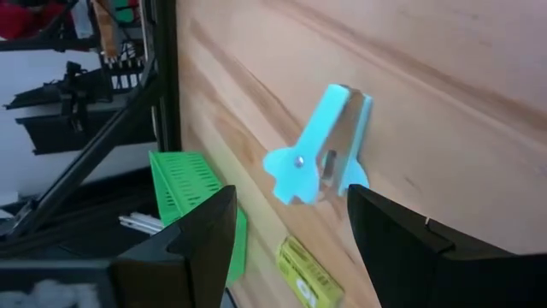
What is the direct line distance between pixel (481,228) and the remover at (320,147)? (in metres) 0.062m.
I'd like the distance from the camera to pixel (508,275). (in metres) 0.043m.
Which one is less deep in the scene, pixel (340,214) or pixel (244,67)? Pixel (340,214).
